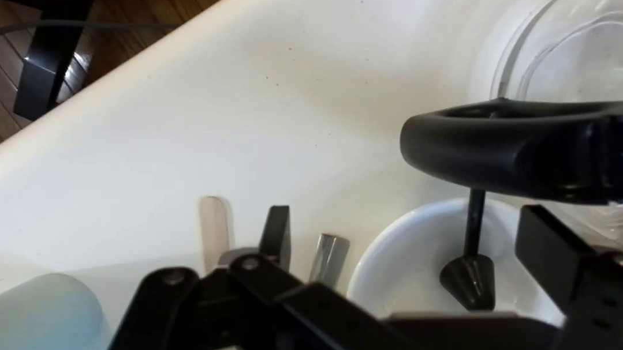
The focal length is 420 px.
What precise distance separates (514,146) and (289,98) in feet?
0.47

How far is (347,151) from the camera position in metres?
0.26

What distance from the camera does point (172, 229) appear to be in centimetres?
26.7

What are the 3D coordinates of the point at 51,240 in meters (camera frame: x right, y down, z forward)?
(-0.159, 0.040, 0.267)

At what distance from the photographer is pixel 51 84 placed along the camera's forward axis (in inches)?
38.85

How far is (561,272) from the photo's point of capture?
0.421 ft

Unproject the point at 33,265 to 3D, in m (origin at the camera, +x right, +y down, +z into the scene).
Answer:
(-0.173, 0.056, 0.270)

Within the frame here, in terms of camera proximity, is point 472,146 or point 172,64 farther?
point 172,64

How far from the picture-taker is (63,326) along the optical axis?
0.776 ft

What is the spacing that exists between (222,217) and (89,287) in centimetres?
9.6

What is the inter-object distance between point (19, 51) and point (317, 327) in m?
1.32

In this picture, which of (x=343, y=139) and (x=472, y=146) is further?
(x=343, y=139)

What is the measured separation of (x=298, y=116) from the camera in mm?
254

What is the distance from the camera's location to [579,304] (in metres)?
0.09

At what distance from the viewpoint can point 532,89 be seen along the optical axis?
0.25 metres

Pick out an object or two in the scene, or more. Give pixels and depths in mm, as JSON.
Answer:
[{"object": "white bowl", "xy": [375, 259], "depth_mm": 253}]

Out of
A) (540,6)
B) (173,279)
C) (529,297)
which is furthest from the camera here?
(529,297)

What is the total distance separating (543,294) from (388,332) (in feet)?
0.81
